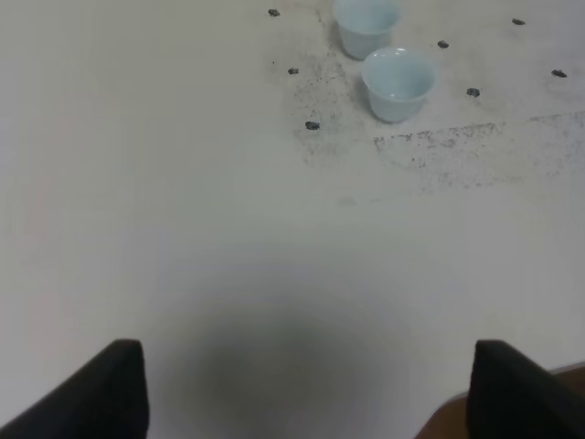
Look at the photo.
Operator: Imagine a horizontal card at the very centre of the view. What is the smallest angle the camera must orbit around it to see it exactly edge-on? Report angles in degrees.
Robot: 55
